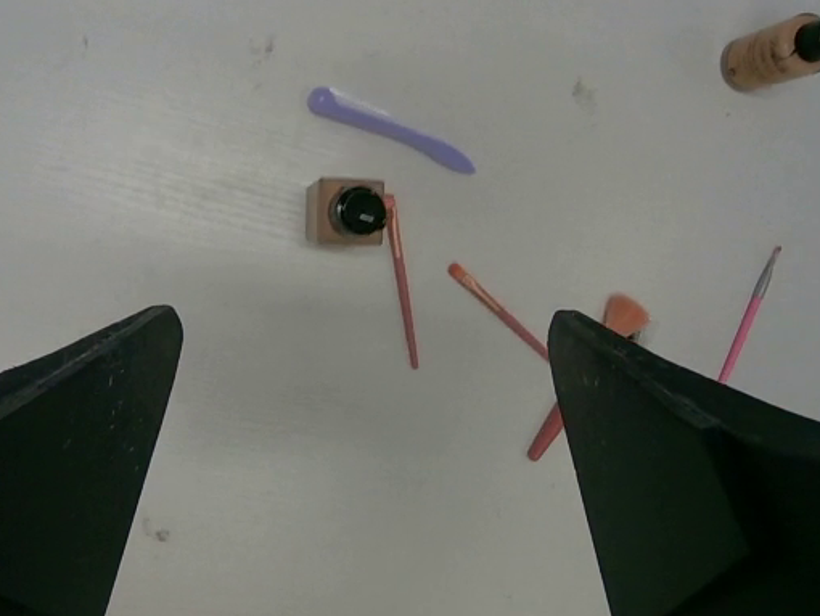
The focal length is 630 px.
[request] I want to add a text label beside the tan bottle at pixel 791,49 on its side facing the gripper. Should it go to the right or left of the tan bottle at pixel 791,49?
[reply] Left.
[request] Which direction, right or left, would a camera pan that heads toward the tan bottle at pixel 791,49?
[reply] Right.
